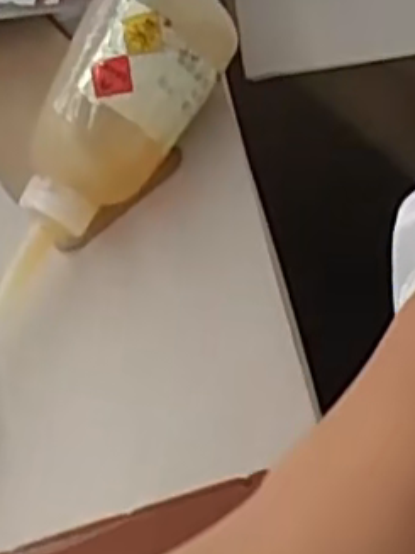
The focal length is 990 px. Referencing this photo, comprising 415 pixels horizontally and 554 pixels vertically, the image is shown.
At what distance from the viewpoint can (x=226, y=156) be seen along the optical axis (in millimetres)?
456

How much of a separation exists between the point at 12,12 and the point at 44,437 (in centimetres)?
19.8

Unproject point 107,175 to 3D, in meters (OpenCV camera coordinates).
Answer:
(-0.041, -0.043, 0.417)

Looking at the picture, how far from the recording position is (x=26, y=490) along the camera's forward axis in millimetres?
421

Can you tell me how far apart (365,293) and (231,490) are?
0.451 metres

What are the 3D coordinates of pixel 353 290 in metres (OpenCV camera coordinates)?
(0.119, 0.011, 0.814)

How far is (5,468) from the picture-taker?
42.0cm

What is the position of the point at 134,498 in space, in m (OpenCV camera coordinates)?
(-0.029, 0.089, 0.425)

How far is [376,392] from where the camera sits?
0.909 ft

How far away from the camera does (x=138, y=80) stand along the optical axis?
412 millimetres

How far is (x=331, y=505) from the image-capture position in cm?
23.2

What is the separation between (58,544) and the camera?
39.2 cm

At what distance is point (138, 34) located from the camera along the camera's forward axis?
0.411 m

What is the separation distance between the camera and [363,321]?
0.828 meters
